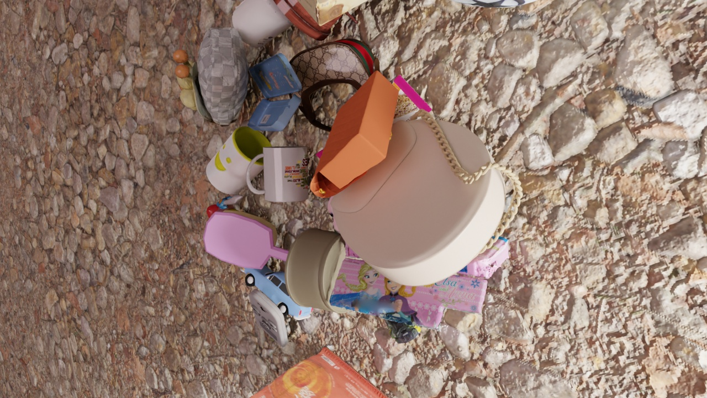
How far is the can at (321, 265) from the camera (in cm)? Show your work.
Opposite edges: (316, 228), (316, 308)
Real size across the view ≈ 12.6 cm
Size in the image = 308 − 228 = 80 px
Focal length ≈ 510 px
Depth = focal length × real size / size in the image = 510 × 12.6 / 80 = 80.3 cm
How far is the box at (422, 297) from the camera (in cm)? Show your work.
Opposite edges: (336, 277), (501, 264)
Real size across the view ≈ 22.8 cm
Size in the image = √((501 − 336)² + (277 − 264)²) = 166 px
Depth = focal length × real size / size in the image = 510 × 22.8 / 166 = 70.0 cm
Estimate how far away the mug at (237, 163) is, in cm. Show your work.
Opposite edges: (262, 133), (217, 189)
Real size across the view ≈ 13.2 cm
Size in the image = √((262 − 217)² + (189 − 133)²) = 72 px
Depth = focal length × real size / size in the image = 510 × 13.2 / 72 = 93.5 cm
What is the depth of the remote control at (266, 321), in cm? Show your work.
Opposite edges: (248, 295), (287, 334)
Real size across the view ≈ 10.0 cm
Size in the image = √((287 − 248)² + (334 − 295)²) = 55 px
Depth = focal length × real size / size in the image = 510 × 10.0 / 55 = 92.7 cm
